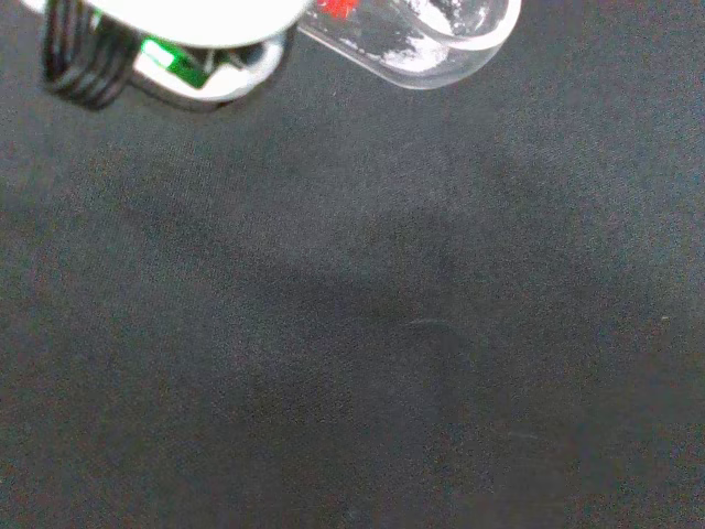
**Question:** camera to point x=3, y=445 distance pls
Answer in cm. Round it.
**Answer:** 14 centimeters

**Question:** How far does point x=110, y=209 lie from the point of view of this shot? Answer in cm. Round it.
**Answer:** 17 centimeters

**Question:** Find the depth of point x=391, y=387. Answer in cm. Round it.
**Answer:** 17 centimeters

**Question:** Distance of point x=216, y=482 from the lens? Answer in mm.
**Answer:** 149 millimeters

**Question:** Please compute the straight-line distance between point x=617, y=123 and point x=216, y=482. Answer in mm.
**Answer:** 169 millimeters

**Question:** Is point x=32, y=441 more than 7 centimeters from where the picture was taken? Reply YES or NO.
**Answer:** YES

